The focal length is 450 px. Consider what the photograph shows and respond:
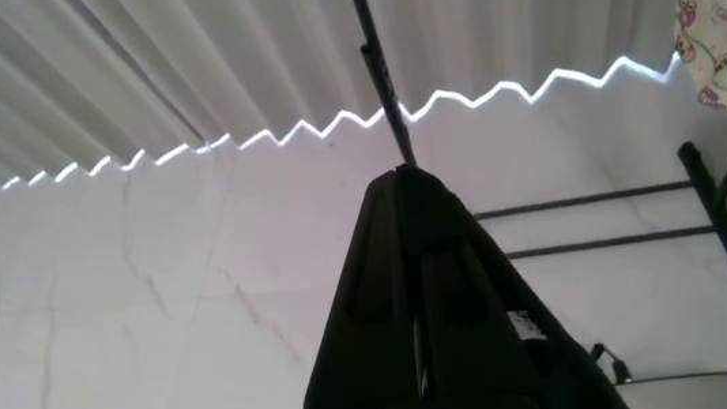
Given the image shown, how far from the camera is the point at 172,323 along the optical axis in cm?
139.7

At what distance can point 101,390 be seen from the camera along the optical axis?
4.392 feet

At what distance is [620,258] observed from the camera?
114.5 centimetres

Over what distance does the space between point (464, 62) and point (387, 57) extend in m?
0.259

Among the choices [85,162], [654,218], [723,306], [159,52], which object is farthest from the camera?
[85,162]

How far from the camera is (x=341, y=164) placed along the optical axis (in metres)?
1.560

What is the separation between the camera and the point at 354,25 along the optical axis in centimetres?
133.9

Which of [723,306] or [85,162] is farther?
[85,162]

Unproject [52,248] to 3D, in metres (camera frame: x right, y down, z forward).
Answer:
(-1.228, 0.175, 1.713)

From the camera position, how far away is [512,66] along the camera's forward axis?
1.460 metres

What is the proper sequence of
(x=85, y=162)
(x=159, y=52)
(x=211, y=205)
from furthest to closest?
(x=85, y=162), (x=211, y=205), (x=159, y=52)

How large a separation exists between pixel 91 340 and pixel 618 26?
1.959 m

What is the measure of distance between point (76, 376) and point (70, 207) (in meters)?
0.740

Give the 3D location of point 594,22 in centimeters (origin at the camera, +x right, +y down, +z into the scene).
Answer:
(70.0, -55.1, 131.0)

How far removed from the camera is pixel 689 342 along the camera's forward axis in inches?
39.50

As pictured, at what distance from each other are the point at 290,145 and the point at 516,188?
32.77 inches

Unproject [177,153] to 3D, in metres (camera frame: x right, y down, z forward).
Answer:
(-0.763, -0.209, 1.796)

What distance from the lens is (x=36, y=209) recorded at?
1.852 metres

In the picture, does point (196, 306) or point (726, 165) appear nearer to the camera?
point (726, 165)

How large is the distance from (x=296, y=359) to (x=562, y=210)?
2.843 feet

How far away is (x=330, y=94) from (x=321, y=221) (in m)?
0.471

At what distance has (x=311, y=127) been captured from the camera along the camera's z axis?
167.4cm

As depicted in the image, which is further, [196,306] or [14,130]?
[14,130]
